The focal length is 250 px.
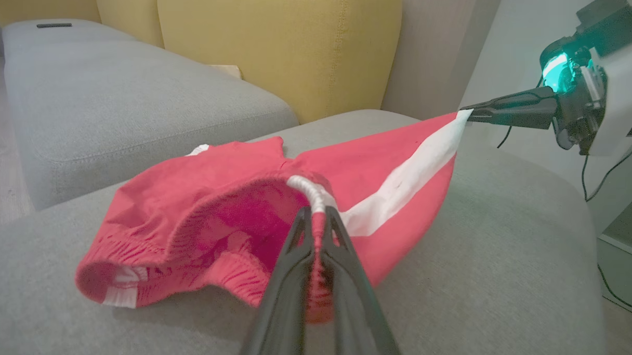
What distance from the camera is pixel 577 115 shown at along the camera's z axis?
0.233 meters

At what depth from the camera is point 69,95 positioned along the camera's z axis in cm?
52.3

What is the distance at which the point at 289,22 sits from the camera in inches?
27.05

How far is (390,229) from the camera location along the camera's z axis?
16.7 cm

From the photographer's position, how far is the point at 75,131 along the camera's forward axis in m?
0.422

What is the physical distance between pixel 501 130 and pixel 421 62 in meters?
0.386

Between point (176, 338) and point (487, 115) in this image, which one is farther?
point (487, 115)

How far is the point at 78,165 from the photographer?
388mm

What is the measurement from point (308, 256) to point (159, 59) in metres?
1.004

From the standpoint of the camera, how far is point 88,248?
0.653 feet

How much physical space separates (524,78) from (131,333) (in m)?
1.114

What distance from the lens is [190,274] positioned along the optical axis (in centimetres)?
14.7

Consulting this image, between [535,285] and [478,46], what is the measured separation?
847 mm

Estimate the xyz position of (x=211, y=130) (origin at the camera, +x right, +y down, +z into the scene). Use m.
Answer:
(-0.216, -0.097, 0.533)

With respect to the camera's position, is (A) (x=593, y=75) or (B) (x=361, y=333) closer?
(B) (x=361, y=333)

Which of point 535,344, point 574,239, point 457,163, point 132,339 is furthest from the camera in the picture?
point 457,163

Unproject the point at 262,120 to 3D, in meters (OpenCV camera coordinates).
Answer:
(-0.129, -0.138, 0.620)

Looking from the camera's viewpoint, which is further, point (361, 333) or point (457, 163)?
point (457, 163)

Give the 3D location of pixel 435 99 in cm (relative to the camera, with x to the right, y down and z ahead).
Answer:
(37.3, -24.2, 80.0)

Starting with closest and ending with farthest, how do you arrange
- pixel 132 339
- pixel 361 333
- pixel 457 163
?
pixel 361 333 → pixel 132 339 → pixel 457 163

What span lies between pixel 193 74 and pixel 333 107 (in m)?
0.410

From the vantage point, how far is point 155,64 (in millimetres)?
772
